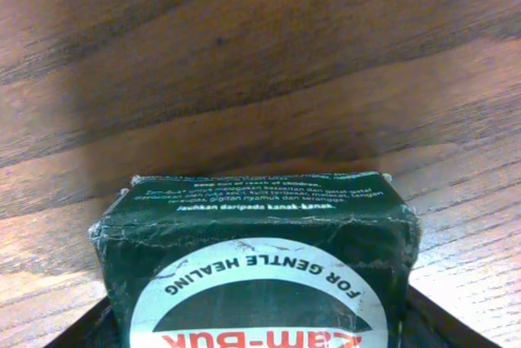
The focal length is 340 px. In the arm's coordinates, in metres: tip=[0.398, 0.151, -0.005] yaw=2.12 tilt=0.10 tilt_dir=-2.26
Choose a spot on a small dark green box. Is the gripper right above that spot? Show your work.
Small dark green box: at (253, 268)
Where the gripper would land: (250, 296)
Gap right in the image ≈ 0.002 m
Gap up in the image ≈ 0.028 m
Image right, in the arm's axes = (cos(yaw), sin(yaw)) = (cos(2.12), sin(2.12)) = (-0.522, 0.853)
Image up, in the arm's axes = (-sin(yaw), cos(yaw)) = (-0.853, -0.522)
Move = gap right × image right + gap up × image up = 0.002 × (-0.522, 0.853) + 0.028 × (-0.853, -0.522) = (-0.025, -0.013) m
Goal = tip + move = (0.398, 0.151) + (-0.025, -0.013) = (0.373, 0.138) m
Distance to move = √((-0.025)² + (-0.013)²) = 0.028 m
Lined up (within 0.02 m)? 0.028 ≥ 0.02, so no
